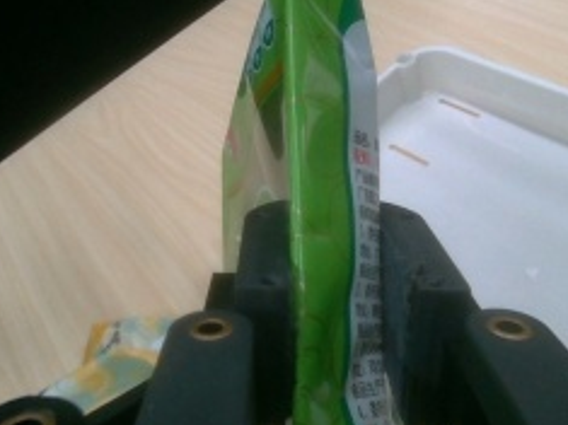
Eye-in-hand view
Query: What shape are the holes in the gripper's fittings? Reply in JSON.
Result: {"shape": "round"}
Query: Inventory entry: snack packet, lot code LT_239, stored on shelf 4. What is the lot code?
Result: The lot code is LT_239.
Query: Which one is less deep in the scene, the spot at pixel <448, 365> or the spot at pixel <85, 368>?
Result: the spot at pixel <448, 365>
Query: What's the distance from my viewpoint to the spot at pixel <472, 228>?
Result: 32.5 cm
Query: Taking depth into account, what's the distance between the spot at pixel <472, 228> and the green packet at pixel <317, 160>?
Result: 26.5 cm
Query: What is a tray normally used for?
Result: A tray is normally used for holding or carrying items.
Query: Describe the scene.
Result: A dark gripper is holding a shiny green packet upright above a light wood-grain table. A white tray with a raised rim sits on the right, with a couple of thin brownish strips visible in it. A crumpled yellow and pale blue item lies at the lower left.
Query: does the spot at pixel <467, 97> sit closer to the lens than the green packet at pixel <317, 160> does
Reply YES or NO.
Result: NO
